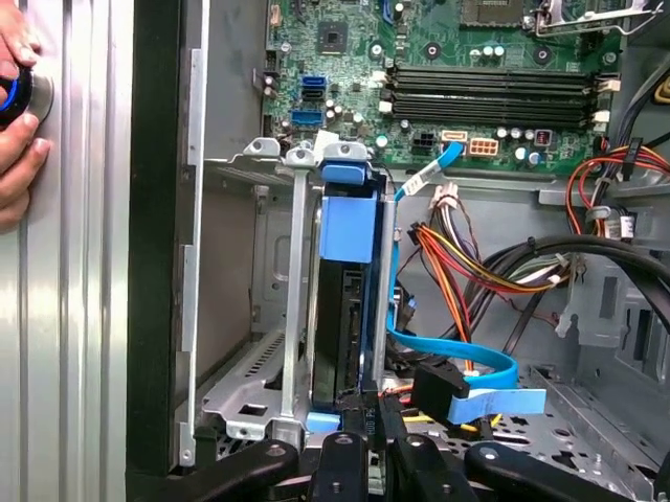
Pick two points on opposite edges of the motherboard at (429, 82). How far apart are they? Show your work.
True size ≈ 23.8 cm
Endpoints: (262, 76), (616, 90)
Apparent size = √((616 − 262)² + (90 − 76)²) = 354 px
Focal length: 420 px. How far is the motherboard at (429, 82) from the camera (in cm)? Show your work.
Distance = focal length × true size / apparent size = 420 × 23.8 / 354 = 28.2 cm
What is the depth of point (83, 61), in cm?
33.9
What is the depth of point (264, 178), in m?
0.26
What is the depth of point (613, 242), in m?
0.22
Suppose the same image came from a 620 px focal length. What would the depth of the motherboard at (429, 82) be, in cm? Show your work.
Distance = focal length × true size / apparent size = 620 × 23.8 / 354 = 41.7 cm
